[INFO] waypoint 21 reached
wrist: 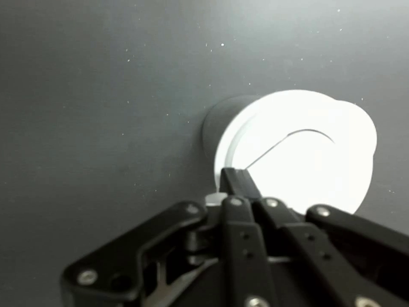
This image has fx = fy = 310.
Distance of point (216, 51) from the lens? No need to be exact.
About 40 cm.
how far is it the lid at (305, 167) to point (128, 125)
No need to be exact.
About 28 cm.
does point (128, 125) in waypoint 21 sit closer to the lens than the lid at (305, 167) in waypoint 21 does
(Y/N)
N.
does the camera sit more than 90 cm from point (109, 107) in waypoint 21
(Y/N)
N.
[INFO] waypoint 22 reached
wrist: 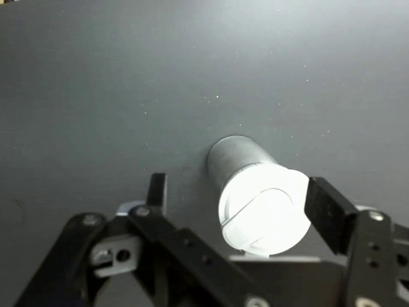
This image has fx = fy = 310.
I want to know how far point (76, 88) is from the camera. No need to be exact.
About 50 cm.
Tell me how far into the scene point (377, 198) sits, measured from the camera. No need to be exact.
About 55 cm.
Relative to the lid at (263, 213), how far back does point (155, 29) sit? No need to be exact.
About 20 cm.
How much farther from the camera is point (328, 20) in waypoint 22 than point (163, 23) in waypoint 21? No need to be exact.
11 cm.
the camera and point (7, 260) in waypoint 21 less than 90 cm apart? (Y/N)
Y.
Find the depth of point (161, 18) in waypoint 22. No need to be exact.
About 49 cm.
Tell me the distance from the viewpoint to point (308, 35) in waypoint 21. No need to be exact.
About 40 cm.
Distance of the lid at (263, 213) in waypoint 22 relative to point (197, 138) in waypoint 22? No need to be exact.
About 26 cm.
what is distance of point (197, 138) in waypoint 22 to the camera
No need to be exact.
About 52 cm.
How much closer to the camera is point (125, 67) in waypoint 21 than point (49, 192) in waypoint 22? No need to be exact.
13 cm.
